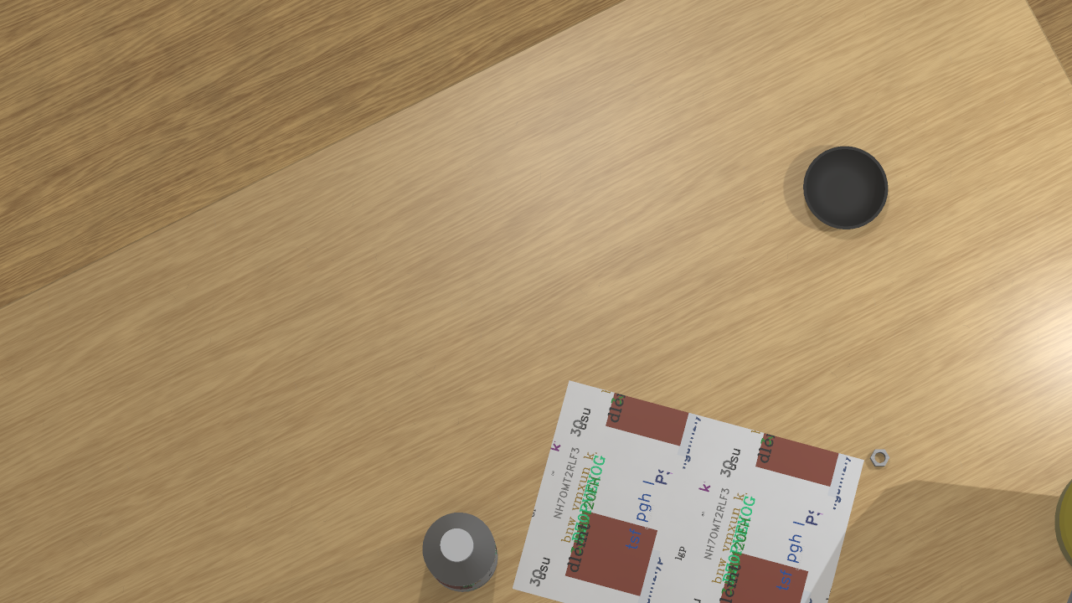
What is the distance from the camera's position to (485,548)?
2.623 m

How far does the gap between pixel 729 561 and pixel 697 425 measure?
0.136m

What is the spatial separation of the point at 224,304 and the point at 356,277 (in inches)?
5.18

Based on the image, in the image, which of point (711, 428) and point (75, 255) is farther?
point (75, 255)

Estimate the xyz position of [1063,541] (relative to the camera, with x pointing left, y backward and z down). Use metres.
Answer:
(-0.504, -2.727, 0.229)

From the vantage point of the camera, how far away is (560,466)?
9.096 ft

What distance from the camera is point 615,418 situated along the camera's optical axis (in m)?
2.779

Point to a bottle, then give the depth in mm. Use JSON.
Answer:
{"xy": [460, 552], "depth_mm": 2584}

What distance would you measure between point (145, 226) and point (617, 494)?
1.033 meters

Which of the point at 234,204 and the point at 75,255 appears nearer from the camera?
the point at 234,204

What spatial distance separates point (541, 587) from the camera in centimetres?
275.5

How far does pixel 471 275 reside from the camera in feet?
9.191

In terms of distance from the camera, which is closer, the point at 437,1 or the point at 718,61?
the point at 718,61

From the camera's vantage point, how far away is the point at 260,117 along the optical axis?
3.602 metres

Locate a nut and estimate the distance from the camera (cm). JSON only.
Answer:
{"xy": [879, 451], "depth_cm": 276.4}

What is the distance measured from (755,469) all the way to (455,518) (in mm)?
322

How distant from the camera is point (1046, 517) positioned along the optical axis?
9.060 feet

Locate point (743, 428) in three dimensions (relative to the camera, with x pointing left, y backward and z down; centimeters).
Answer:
(-20.2, -277.7, 12.4)

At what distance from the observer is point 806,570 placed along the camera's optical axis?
275.5 centimetres
